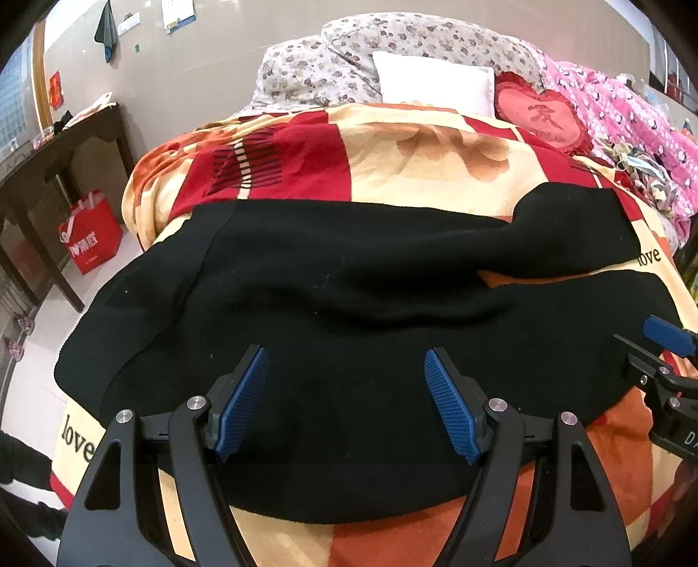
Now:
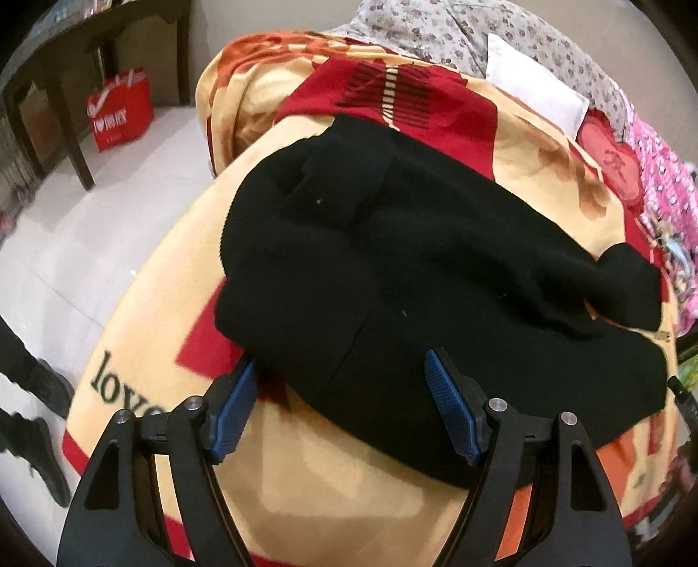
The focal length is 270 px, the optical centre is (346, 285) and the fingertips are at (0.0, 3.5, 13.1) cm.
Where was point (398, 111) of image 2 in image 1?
[256, 178]
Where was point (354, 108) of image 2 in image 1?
[218, 192]
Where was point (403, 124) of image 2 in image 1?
[259, 188]
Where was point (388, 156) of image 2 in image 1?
[213, 233]
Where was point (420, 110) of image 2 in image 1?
[274, 167]
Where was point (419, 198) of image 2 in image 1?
[245, 258]
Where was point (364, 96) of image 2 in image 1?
[227, 177]
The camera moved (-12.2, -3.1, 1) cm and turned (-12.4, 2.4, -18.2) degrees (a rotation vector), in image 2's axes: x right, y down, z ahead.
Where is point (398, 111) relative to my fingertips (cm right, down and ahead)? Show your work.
In image 1: (256, 178)
Lens distortion: too large to triangulate
Depth: about 24.5 cm
Right of the camera: about 5.7 cm
Down from the camera: about -18.9 cm
Offset = (right, down, depth) - fingertips = (5.7, -18.9, 24.5) - (0.0, 3.5, 13.1) = (5.7, -22.4, 11.4) cm
Between the fingers? no
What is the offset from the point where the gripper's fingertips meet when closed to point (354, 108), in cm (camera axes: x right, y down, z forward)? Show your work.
In image 1: (218, 192)
Lens distortion: too large to triangulate
Depth: about 23.2 cm
Right of the camera: about 0.9 cm
Down from the camera: about -18.1 cm
Offset = (right, down, depth) - fingertips = (0.9, -18.1, 23.2) - (0.0, 3.5, 13.1) = (0.9, -21.6, 10.1) cm
Between the fingers? no
